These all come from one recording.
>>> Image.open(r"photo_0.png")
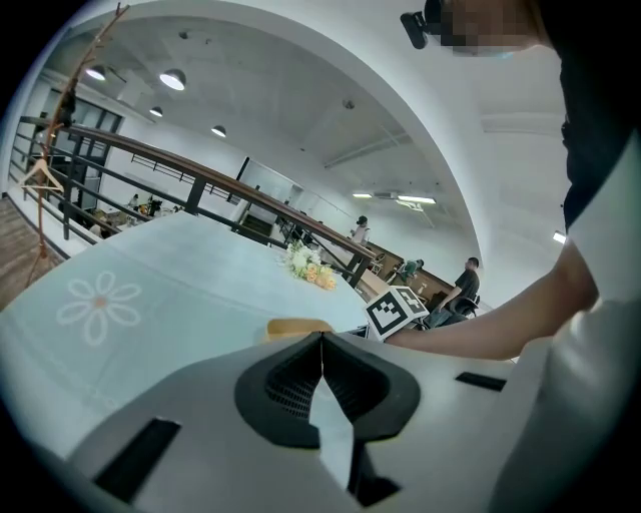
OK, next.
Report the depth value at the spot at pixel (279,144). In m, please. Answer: 4.68m
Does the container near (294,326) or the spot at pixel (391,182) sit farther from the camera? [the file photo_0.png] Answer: the spot at pixel (391,182)
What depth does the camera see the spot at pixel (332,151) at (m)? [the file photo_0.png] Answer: 4.41m
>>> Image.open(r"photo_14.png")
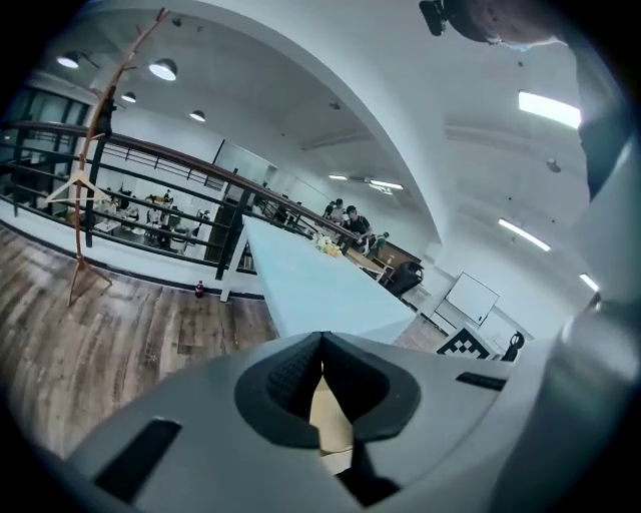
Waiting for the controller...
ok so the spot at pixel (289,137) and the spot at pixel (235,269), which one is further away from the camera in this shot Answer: the spot at pixel (289,137)
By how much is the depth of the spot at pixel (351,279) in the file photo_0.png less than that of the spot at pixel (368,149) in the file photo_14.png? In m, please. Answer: 2.35m
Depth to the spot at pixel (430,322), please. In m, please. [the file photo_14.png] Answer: 3.50m
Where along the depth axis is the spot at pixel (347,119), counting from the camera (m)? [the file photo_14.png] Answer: 2.90m
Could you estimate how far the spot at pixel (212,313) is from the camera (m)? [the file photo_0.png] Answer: 0.25m
